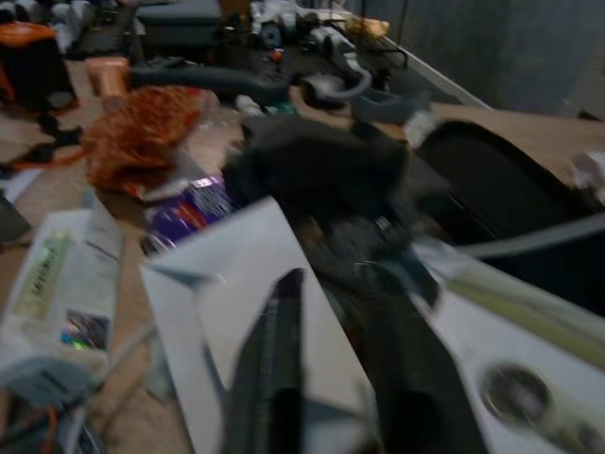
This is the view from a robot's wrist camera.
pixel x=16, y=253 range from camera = 26.5 centimetres.
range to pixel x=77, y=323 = 21.2 centimetres.
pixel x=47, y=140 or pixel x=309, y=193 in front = Pixel x=309, y=193.
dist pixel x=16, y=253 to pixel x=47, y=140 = 18.4 centimetres.
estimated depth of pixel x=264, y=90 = 46.2 centimetres.
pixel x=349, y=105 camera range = 50.3 centimetres.
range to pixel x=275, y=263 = 14.1 centimetres.
